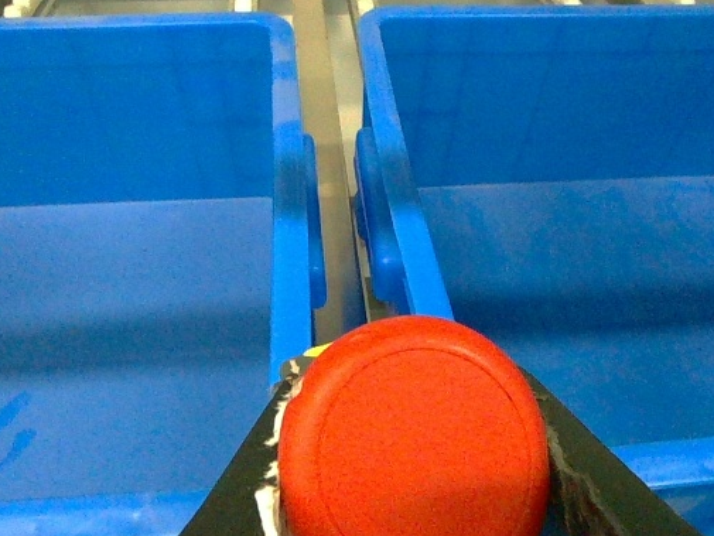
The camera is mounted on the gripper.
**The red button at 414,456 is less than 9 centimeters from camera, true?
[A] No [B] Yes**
B

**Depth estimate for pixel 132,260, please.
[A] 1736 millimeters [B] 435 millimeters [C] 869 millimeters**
B

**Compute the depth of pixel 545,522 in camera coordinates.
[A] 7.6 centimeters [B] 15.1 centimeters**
A

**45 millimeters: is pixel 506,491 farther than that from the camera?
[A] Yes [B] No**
A

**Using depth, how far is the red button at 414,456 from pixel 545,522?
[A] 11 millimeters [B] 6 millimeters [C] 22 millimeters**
C

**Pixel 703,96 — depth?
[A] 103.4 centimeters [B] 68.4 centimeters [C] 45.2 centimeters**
C

